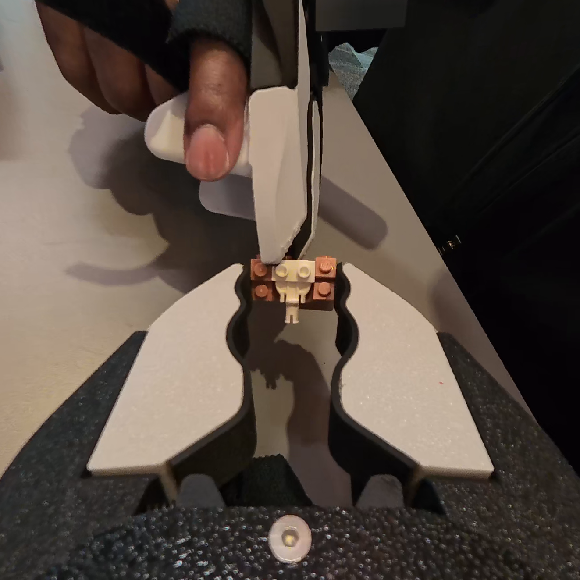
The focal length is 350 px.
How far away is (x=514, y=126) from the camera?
0.746ft

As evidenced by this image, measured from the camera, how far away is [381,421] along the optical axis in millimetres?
68

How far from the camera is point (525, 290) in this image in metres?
0.236

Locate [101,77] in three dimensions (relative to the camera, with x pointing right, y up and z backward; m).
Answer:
(-0.076, 0.085, -0.146)

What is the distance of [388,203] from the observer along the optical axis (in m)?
0.289

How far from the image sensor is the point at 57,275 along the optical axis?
0.162 m

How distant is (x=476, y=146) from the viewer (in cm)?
25.2

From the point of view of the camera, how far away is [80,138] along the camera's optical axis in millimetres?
209

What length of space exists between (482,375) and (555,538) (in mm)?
33

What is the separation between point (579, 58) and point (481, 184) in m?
0.080

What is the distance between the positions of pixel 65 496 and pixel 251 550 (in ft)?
0.108

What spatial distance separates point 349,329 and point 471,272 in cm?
21.1

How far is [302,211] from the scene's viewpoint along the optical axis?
4.96 inches

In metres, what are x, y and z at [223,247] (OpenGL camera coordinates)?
(-0.038, 0.024, -0.205)

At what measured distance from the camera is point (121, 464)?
6.2cm

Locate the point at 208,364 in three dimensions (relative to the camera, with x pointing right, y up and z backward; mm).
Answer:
(-19, -18, -82)
